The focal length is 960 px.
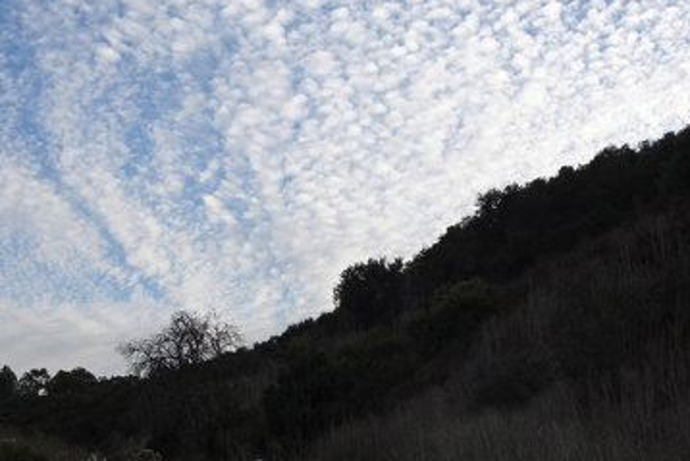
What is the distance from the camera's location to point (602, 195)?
145 feet

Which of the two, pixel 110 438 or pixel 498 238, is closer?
pixel 110 438

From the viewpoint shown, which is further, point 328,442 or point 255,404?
point 255,404

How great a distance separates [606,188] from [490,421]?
26042 millimetres

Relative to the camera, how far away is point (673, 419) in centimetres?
1672

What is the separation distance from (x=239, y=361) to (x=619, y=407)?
105ft

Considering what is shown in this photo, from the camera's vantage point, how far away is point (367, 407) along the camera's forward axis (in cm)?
3499

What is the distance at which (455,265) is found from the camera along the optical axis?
50.5m

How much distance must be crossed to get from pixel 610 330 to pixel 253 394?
17.0 metres

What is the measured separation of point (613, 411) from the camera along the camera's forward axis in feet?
64.2

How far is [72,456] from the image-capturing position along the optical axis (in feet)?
80.2

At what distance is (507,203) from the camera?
169 ft

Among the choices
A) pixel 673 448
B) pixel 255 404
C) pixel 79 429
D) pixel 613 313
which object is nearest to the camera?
pixel 673 448

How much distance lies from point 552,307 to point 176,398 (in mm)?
15757

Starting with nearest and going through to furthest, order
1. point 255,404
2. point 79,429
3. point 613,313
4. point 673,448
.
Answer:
point 673,448
point 613,313
point 255,404
point 79,429

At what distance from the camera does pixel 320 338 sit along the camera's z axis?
179 ft

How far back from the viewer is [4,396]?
69.8m

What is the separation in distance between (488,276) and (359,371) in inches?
440

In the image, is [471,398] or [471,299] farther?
[471,299]

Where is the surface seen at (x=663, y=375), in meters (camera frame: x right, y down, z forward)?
(7.69, 3.49, 22.83)

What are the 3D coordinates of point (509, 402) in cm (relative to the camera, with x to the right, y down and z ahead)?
(481, 501, 2772)

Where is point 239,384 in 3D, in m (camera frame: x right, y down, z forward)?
(-4.45, 6.57, 40.76)

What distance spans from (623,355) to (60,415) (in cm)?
3969
